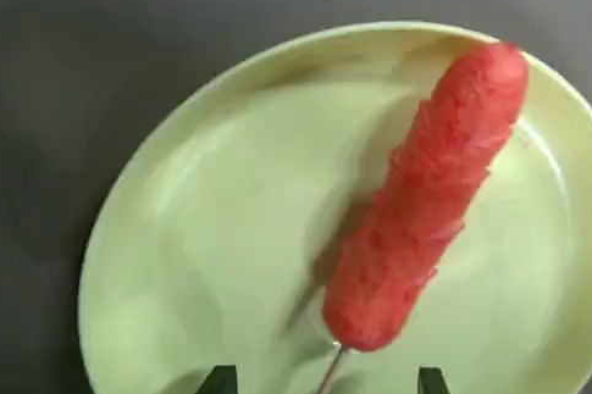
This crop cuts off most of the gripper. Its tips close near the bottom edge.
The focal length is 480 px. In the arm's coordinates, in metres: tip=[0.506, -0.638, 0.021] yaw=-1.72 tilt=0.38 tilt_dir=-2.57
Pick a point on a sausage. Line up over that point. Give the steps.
Sausage: pixel (433, 195)
Spot straight below the gripper: (327, 380)
Offset right in the image: about 0.026 m
Offset up in the image: about 0.070 m
Image right, in the arm's axes = (cos(yaw), sin(yaw)) = (cos(-1.72), sin(-1.72)) = (-0.149, -0.989)
Image up, in the arm's axes = (-sin(yaw), cos(yaw)) = (0.989, -0.149)
Move = offset right * image right + offset up * image up = 0.026 * (-0.149, -0.989) + 0.070 * (0.989, -0.149) = (0.065, -0.036) m
Goal = tip + move = (0.506, -0.638) + (0.065, -0.036) = (0.571, -0.674) m
Distance to move = sqrt(0.065^2 + (-0.036)^2) = 0.074 m
Lined up before the move (within 0.02 m)? 0.074 >= 0.02, so no
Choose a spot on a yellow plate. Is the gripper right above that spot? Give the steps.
Yellow plate: pixel (206, 275)
Spot straight below the gripper: (327, 380)
Offset right in the image: about -0.035 m
Offset up in the image: about 0.039 m
Image right, in the arm's axes = (cos(yaw), sin(yaw)) = (cos(-1.72), sin(-1.72)) = (-0.149, -0.989)
Image up, in the arm's axes = (-sin(yaw), cos(yaw)) = (0.989, -0.149)
Move = offset right * image right + offset up * image up = -0.035 * (-0.149, -0.989) + 0.039 * (0.989, -0.149) = (0.044, 0.029) m
Goal = tip + move = (0.506, -0.638) + (0.044, 0.029) = (0.550, -0.609) m
Distance to move = sqrt(0.044^2 + 0.029^2) = 0.053 m
Lined up (within 0.02 m)? 0.053 >= 0.02, so no
